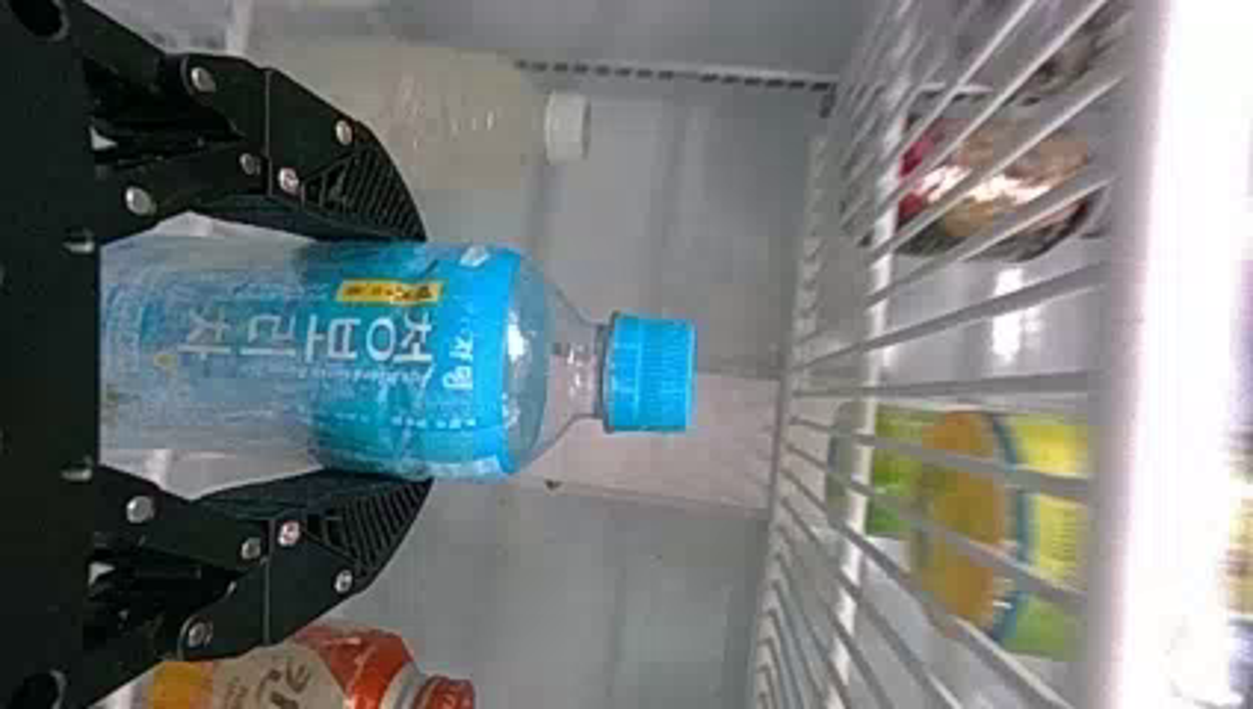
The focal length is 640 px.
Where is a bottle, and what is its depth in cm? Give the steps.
Pixel: (397, 358)
Edges: (391, 473), (401, 243)
Span in pixels = √((401 − 391)² + (473 − 243)²) = 230 px
True span ≈ 6.0 cm
Depth = focal length × true span ÷ span in pixels = 640 × 6.0 ÷ 230 = 16.7 cm
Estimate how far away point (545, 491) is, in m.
0.434
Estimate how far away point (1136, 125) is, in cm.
8.5
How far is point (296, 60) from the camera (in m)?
0.283
